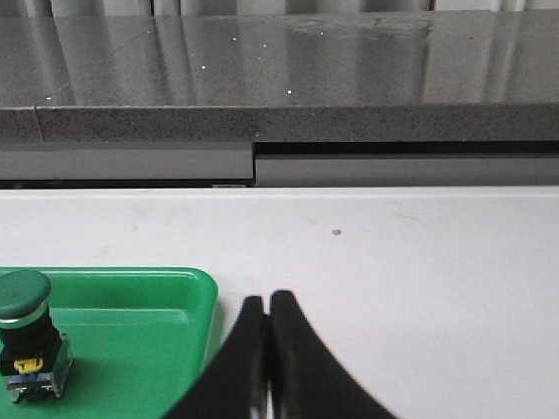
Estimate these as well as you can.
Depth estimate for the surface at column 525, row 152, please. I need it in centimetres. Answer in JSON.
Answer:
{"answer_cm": 53.4}
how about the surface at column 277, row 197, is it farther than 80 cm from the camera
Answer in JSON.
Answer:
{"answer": false}
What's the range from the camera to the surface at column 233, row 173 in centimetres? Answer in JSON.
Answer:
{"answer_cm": 55.4}
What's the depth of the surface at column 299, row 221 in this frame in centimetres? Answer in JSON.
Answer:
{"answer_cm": 48.8}
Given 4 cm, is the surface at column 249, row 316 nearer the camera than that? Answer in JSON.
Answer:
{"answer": false}
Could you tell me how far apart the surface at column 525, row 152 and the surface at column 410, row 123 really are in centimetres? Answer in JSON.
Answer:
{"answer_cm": 13.5}
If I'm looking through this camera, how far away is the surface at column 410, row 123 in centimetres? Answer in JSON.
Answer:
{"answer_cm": 50.3}
